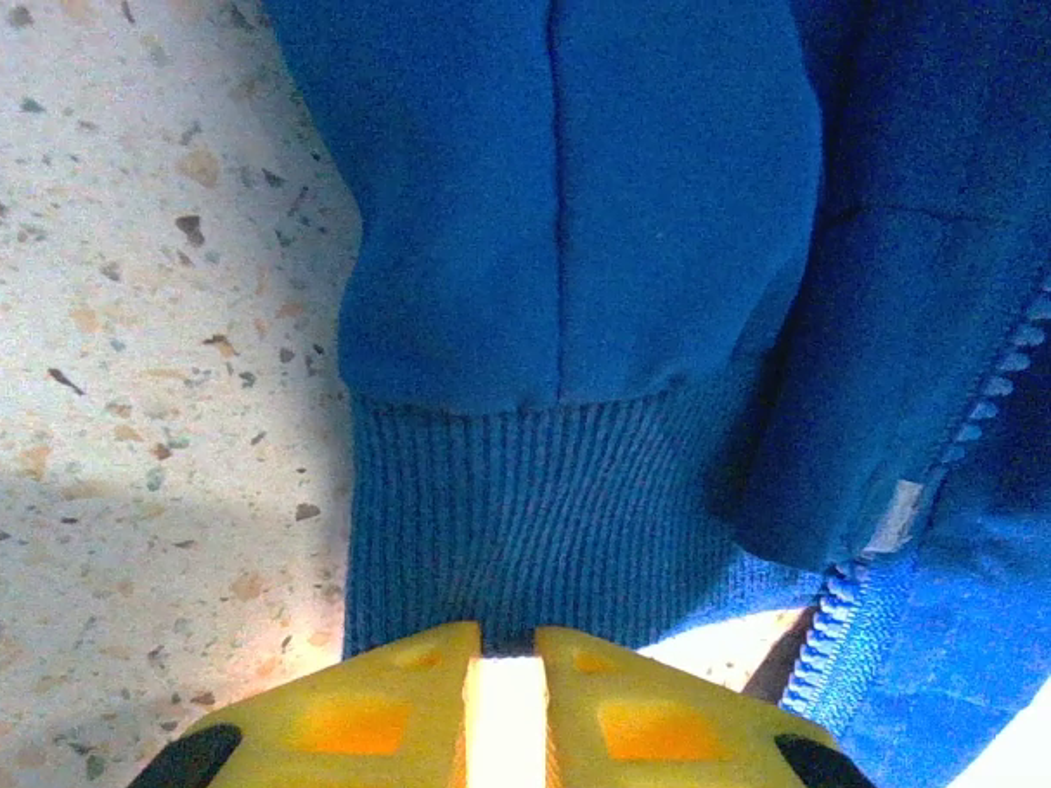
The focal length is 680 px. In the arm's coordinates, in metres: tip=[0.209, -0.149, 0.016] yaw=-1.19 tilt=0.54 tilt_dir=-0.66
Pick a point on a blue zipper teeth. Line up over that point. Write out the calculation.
Blue zipper teeth: at (845, 581)
Where the gripper would land: (506, 662)
Offset right in the picture ≈ 0.050 m
Offset up in the picture ≈ 0.008 m
Picture right, in the arm's axes = (cos(yaw), sin(yaw)) = (cos(-1.19), sin(-1.19)) = (0.372, -0.928)
Picture up, in the arm's axes = (-sin(yaw), cos(yaw)) = (0.928, 0.372)
Move = offset right · picture right + offset up · picture up = 0.050 · (0.372, -0.928) + 0.008 · (0.928, 0.372) = (0.026, -0.043) m
Goal = tip + move = (0.209, -0.149) + (0.026, -0.043) = (0.235, -0.192) m
Length of the move = √(0.026² + (-0.043)²) = 0.050 m
Lined up to begin with (within 0.02 m)? 0.050 ≥ 0.02, so no
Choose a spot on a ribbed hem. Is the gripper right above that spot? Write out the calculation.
Ribbed hem: at (575, 518)
Where the gripper would land: (506, 662)
Offset right in the picture ≈ 0.007 m
Offset up in the picture ≈ 0.022 m
Picture right, in the arm's axes = (cos(yaw), sin(yaw)) = (cos(-1.19), sin(-1.19)) = (0.372, -0.928)
Picture up, in the arm's axes = (-sin(yaw), cos(yaw)) = (0.928, 0.372)
Move = offset right · picture right + offset up · picture up = 0.007 · (0.372, -0.928) + 0.022 · (0.928, 0.372) = (0.023, 0.002) m
Goal = tip + move = (0.209, -0.149) + (0.023, 0.002) = (0.232, -0.147) m
Length of the move = √(0.023² + 0.002²) = 0.023 m
Lined up (within 0.02 m)? 0.023 ≥ 0.02, so no
